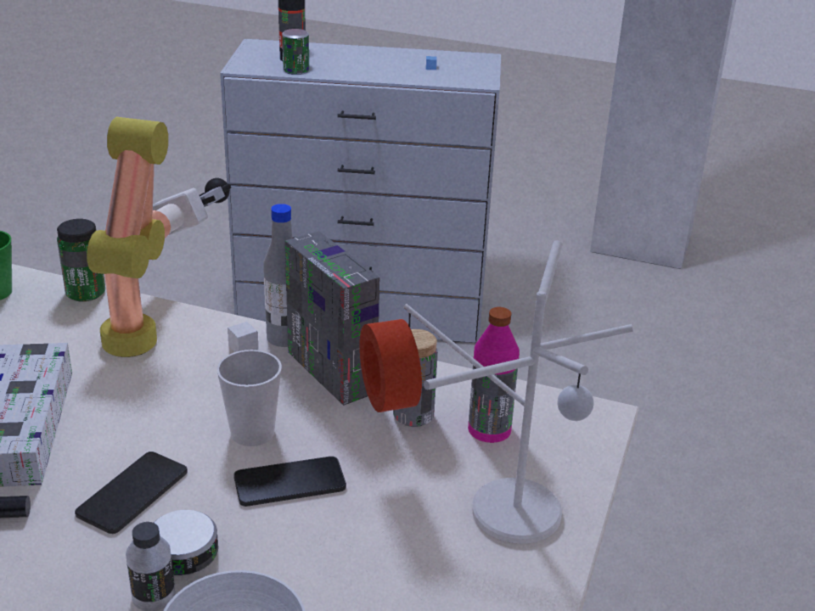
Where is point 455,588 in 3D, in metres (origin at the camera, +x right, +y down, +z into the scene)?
(0.057, 0.338, 1.281)

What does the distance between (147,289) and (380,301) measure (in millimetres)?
836

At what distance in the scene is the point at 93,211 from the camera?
406.6 centimetres

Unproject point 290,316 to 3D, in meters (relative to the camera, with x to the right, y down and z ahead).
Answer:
(-0.179, 0.016, 1.648)

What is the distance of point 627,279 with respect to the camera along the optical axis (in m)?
3.758

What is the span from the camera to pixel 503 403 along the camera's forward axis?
4.878 feet

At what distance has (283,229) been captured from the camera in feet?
5.307

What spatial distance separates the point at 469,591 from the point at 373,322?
1.409 ft

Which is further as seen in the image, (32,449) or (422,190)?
(422,190)

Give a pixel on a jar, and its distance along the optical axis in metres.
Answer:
[75,260], 1.758 metres

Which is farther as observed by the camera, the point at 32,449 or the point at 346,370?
the point at 346,370

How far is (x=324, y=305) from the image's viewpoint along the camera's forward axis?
1.540 meters

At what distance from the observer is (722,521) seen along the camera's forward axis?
2715mm

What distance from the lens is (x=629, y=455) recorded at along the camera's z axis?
2929 millimetres

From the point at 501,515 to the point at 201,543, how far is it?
37.7 cm

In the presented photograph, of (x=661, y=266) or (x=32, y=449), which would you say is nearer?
(x=32, y=449)

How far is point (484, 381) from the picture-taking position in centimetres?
146.9

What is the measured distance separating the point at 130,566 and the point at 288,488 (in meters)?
0.262
